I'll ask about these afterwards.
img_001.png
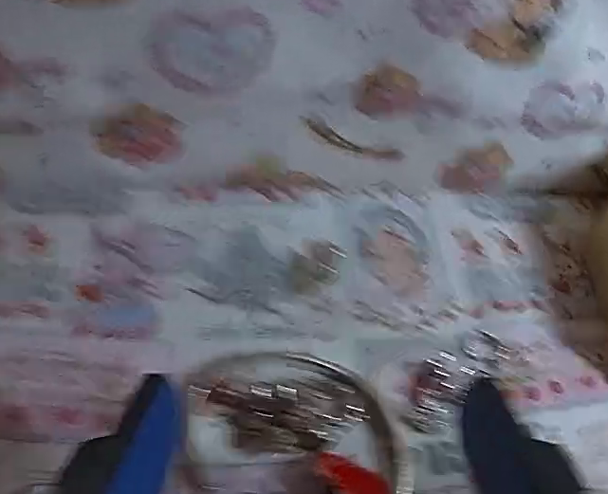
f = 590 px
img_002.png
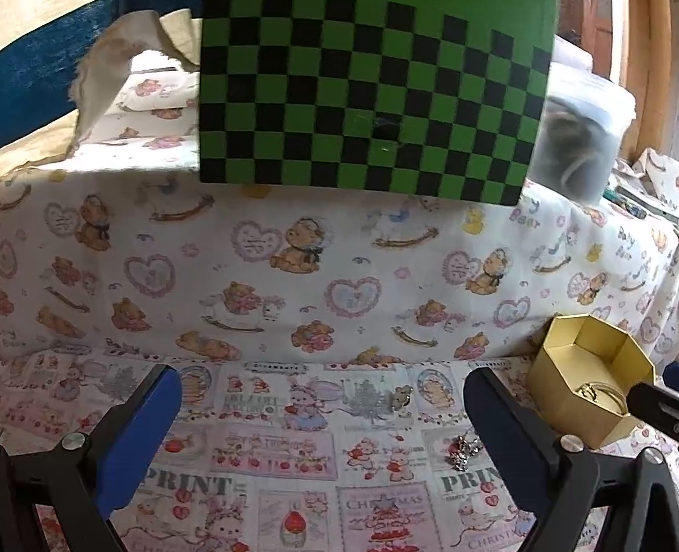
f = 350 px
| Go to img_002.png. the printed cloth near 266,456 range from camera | 0.179 m |
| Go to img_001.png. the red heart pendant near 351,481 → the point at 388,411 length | 0.029 m |
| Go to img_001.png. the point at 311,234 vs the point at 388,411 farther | the point at 311,234 |
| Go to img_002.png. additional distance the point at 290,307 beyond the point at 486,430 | 0.131 m |
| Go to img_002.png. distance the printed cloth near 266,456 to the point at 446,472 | 0.111 m |
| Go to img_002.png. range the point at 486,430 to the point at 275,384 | 0.165 m |
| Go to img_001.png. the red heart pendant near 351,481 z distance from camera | 0.157 m |
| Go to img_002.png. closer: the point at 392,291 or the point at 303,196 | the point at 303,196 |
